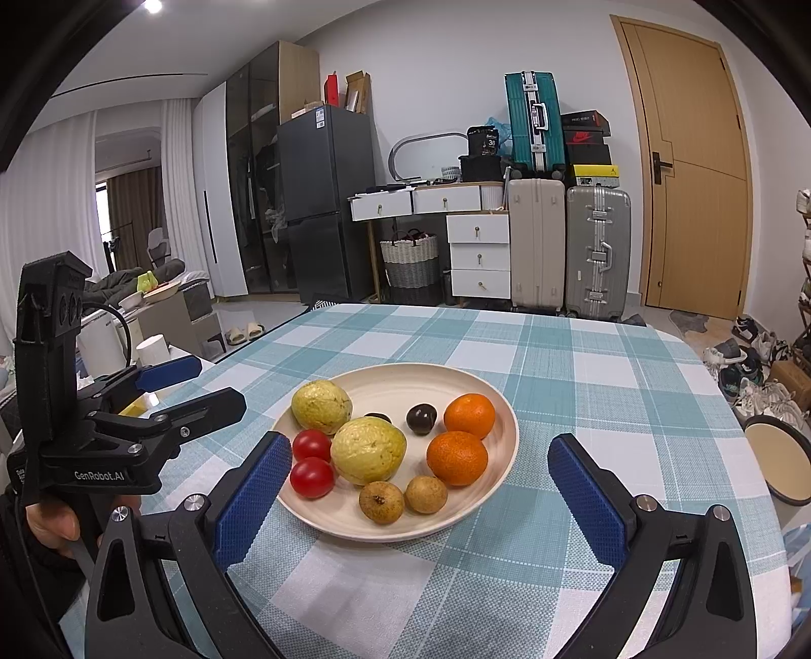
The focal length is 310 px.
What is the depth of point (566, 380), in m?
0.340
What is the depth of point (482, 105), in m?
1.671
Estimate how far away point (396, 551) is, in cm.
17.7
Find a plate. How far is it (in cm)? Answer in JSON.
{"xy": [390, 390], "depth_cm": 34.2}
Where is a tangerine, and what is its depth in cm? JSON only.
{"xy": [457, 456], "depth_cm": 20.8}
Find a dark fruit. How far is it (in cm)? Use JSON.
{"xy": [420, 417], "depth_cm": 27.4}
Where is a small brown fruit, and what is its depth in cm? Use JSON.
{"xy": [381, 502], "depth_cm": 18.4}
